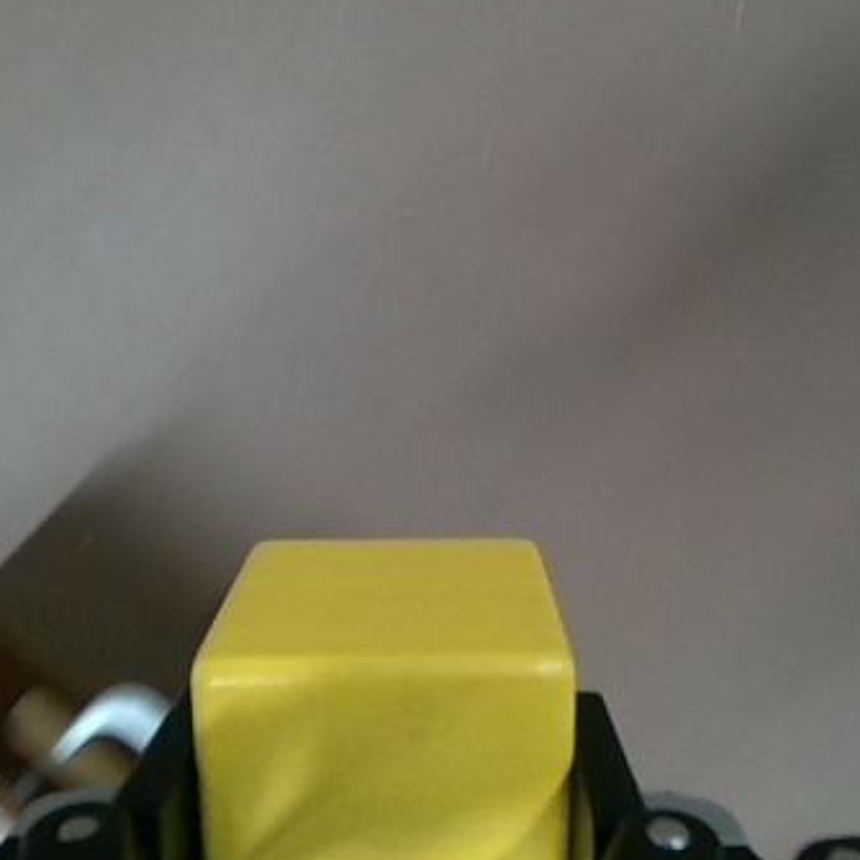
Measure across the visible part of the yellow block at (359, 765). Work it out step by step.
True size ≈ 4.8 cm
Endpoints: (198, 765), (568, 765)
Size in the image = 568 − 198 = 370 px
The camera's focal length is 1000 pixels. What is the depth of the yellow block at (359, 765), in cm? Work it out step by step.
Distance from the camera = focal length × true size ÷ size in the image = 1000 × 4.8 ÷ 370 = 13.0 cm
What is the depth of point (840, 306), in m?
0.487
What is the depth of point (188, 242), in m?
0.469
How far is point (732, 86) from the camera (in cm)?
46.0
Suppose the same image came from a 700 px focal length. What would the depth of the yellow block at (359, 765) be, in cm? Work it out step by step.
Distance from the camera = focal length × true size ÷ size in the image = 700 × 4.8 ÷ 370 = 9.1 cm
